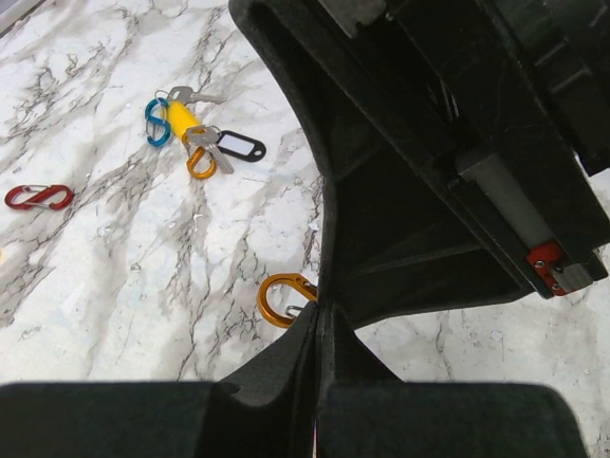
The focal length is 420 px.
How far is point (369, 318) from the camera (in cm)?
15.6
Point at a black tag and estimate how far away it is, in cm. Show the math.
Pixel: (236, 145)
Edge pixels: (218, 138), (263, 155)
Apparent size = √((263 - 218)² + (155 - 138)²) = 48 px
Real size ≈ 4.2 cm
Depth = focal length × real size / apparent size = 420 × 4.2 / 48 = 36.8 cm
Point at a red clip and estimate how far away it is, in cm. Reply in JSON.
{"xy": [45, 193], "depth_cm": 32.6}
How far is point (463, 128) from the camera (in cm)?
8.4
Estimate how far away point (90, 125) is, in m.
0.364
